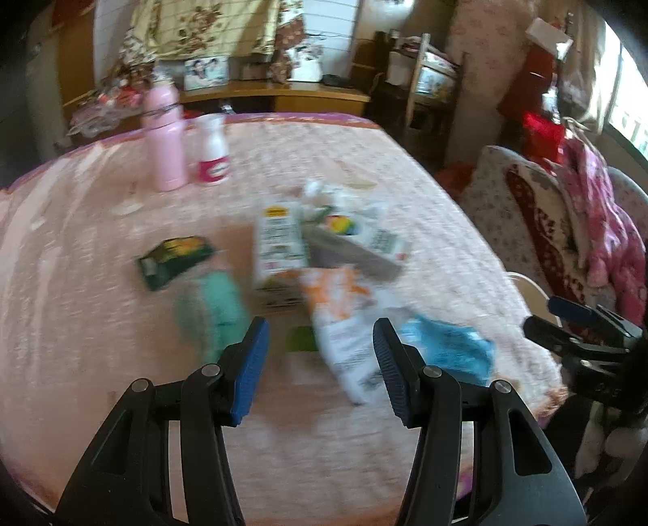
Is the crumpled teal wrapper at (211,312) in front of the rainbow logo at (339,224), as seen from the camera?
Yes.
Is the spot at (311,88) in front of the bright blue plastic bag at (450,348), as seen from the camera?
No.
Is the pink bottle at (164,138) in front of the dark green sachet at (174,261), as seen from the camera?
No.
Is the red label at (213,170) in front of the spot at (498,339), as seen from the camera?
No.
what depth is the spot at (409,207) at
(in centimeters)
About 38.0 centimeters from the camera.
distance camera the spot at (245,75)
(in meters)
1.168 meters.
